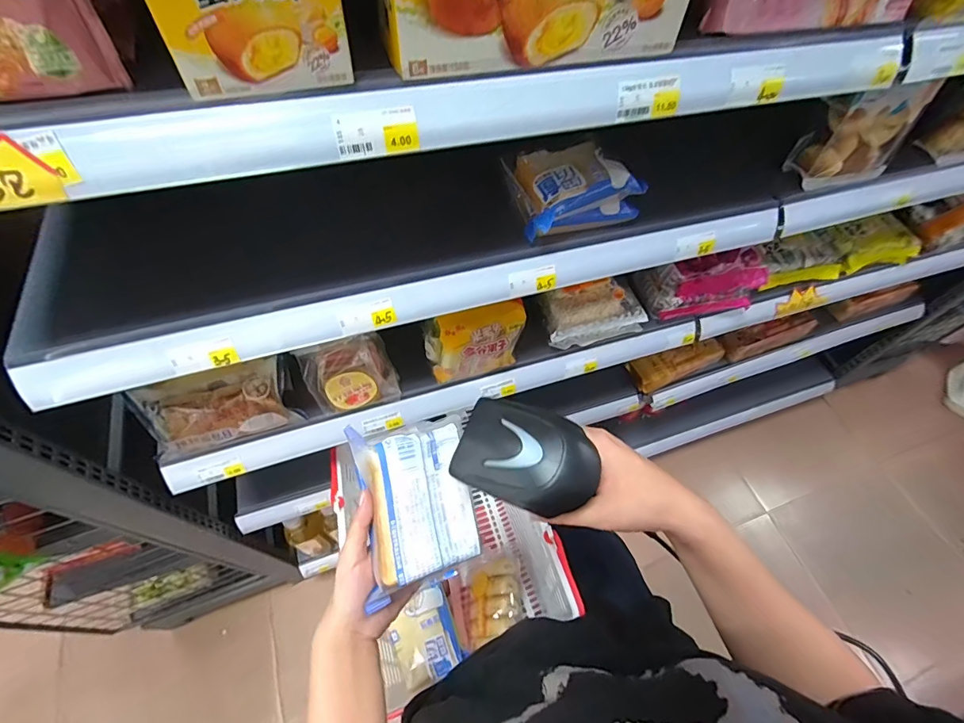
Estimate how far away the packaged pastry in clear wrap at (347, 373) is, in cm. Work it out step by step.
Edges: (305, 385), (391, 362)
Actual span: about 12.8 cm
Span in pixels = sqrt((391 - 305)^2 + (385 - 362)^2) = 89 px
Focal length: about 440 px
Distance from the camera = focal length * actual span / span in pixels = 440 * 12.8 / 89 = 63.3 cm
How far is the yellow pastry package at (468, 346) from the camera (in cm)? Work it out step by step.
Edges: (424, 347), (525, 324)
Actual span: about 15.2 cm
Span in pixels = sqrt((525 - 424)^2 + (347 - 324)^2) = 104 px
Distance from the camera = focal length * actual span / span in pixels = 440 * 15.2 / 104 = 64.3 cm
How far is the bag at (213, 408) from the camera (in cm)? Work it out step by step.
Edges: (139, 417), (285, 374)
Actual span: about 20.5 cm
Span in pixels = sqrt((285 - 139)^2 + (417 - 374)^2) = 152 px
Distance from the camera = focal length * actual span / span in pixels = 440 * 20.5 / 152 = 59.3 cm
